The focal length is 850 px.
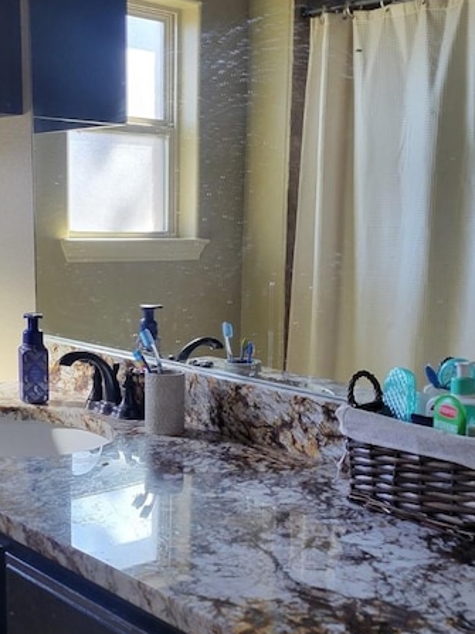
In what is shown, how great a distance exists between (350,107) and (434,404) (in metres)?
0.56

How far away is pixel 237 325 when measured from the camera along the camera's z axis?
163 cm

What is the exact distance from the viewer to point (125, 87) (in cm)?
182

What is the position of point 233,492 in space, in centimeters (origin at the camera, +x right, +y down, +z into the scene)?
(-1, 26, 123)

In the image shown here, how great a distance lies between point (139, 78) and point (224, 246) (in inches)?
16.4

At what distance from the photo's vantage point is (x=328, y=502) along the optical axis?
46.8 inches

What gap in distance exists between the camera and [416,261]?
136 cm

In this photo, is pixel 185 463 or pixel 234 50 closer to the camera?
pixel 185 463

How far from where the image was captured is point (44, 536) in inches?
40.4

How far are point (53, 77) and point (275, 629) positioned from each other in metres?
1.49

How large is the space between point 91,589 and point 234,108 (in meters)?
0.98

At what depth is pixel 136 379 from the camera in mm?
1699

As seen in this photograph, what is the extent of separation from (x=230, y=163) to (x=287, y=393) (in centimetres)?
46

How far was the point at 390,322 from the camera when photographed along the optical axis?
1.38m

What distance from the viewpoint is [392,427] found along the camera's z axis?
110 cm

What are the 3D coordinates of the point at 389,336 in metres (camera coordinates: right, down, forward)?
(0.24, 0.03, 1.37)

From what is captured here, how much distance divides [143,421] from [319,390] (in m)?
0.38

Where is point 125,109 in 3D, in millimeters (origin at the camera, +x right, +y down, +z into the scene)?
(-237, -433, 1829)

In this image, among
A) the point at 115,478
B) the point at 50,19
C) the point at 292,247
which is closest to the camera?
the point at 115,478

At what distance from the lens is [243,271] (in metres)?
1.62

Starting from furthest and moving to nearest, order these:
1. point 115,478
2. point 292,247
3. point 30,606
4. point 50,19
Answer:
point 50,19 → point 292,247 → point 115,478 → point 30,606

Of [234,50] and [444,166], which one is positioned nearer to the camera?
[444,166]

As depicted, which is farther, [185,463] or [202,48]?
[202,48]
